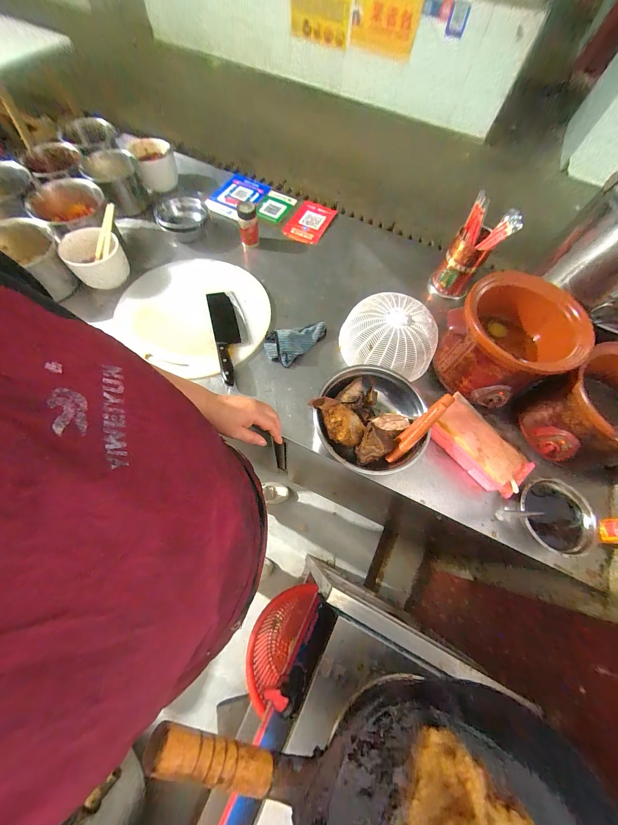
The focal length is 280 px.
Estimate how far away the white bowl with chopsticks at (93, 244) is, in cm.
73.9
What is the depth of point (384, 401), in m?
0.57
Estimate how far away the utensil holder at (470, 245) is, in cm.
76.4
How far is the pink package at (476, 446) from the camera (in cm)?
61.5
